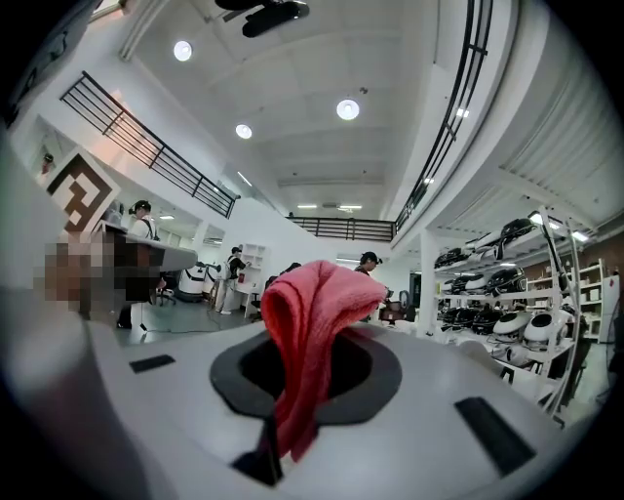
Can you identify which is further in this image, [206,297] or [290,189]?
[290,189]

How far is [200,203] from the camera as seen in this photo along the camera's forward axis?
379.4 cm

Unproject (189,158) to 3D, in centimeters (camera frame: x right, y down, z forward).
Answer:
(-385.6, -273.4, 344.7)

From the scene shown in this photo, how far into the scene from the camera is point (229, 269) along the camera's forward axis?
3.348 m

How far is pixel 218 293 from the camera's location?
3.329m

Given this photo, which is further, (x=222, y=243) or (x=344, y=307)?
(x=222, y=243)

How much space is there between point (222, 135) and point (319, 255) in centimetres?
570.5

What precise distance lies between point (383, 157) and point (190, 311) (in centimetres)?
756.9

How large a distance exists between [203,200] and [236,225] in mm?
1483

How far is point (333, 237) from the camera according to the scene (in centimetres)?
549.8

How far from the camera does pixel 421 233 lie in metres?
2.504

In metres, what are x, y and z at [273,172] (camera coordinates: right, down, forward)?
(-1.843, -3.533, 6.597)

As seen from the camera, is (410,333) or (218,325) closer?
(410,333)

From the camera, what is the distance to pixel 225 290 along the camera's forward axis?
337.0cm

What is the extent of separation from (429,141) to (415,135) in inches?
16.60

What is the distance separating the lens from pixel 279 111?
375.4cm

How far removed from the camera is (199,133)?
350.6 cm

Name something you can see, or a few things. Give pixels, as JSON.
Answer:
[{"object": "cloth", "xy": [303, 333]}]
